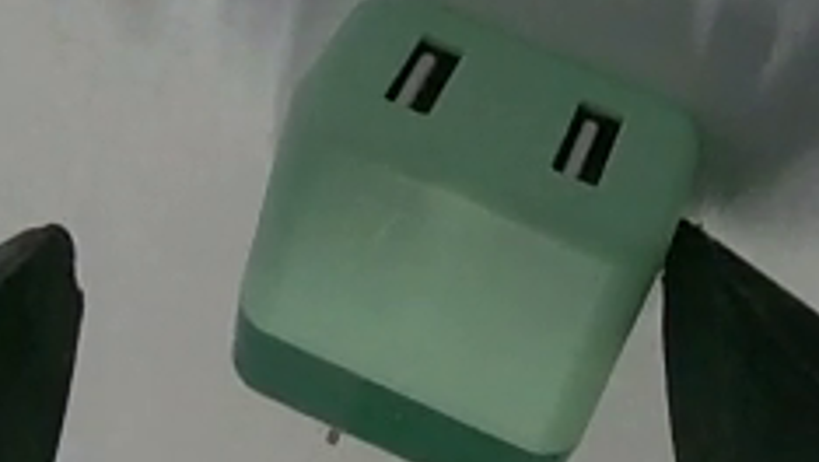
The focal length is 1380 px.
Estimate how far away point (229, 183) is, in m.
0.181
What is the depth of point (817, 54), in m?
0.139
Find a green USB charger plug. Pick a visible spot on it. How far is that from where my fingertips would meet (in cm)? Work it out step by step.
Where the fingertips would meet: at (363, 269), depth ≈ 14.9 cm
Green USB charger plug: at (474, 201), depth ≈ 13.3 cm
Forward = object depth − fingertip depth = 13.3 − 14.9 = -1.6 cm
Right of the fingertips ≈ 1.1 cm
Down from the fingertips ≈ -0.9 cm
Straight-line distance = √(forward² + right² + down²) = √((-1.6)² + 1.1² + (-0.9)²) = 2.1 cm
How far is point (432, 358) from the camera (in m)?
0.139
